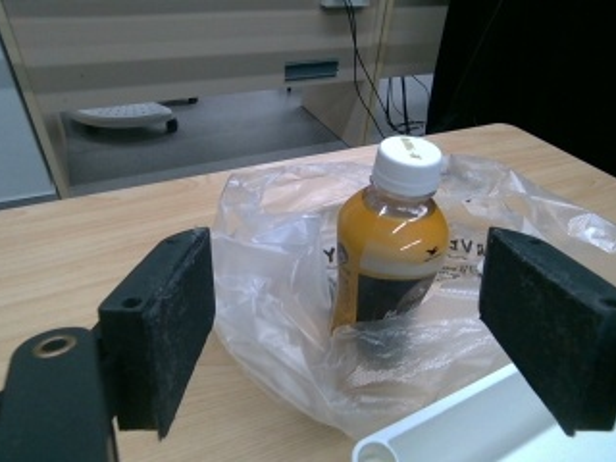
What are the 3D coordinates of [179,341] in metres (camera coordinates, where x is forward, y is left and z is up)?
(0.078, 0.024, -0.021)

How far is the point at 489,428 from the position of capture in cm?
22.0

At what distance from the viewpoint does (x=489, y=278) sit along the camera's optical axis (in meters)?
0.098

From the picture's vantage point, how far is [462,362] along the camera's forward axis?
7.71 inches

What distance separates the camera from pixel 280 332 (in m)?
0.211

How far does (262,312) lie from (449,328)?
3.74 inches

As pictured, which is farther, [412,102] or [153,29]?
[412,102]

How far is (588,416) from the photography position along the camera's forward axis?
0.071 m

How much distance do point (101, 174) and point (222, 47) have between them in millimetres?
680

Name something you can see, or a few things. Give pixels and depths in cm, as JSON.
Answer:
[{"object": "bottle", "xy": [391, 253], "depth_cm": 19.7}, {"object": "bag", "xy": [282, 268], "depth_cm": 24.5}]

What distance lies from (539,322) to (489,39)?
4.936ft

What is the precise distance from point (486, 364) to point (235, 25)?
1.377 meters

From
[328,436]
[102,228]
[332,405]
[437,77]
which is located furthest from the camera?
[437,77]

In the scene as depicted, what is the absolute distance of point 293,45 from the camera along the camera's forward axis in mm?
1442

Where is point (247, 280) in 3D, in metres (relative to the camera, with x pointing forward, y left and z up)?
(0.237, 0.034, -0.028)

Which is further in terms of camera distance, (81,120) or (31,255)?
(81,120)

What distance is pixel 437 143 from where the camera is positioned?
1.924 ft

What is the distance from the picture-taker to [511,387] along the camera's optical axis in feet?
0.682
